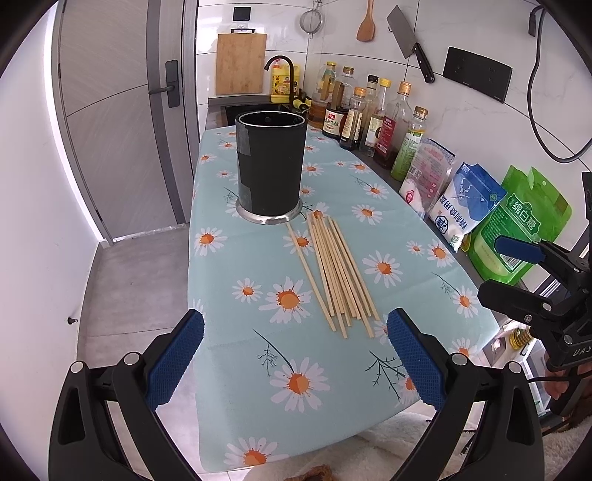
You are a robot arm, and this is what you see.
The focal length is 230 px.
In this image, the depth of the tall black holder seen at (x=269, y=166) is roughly 308 mm.
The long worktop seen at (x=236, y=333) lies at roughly 243 mm from the camera.
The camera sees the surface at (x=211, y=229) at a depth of 355 mm.
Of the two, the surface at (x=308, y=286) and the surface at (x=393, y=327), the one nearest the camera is the surface at (x=393, y=327).
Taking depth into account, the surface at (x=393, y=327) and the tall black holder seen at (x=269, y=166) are 271 mm apart.
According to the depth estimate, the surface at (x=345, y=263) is 330 mm from the camera.
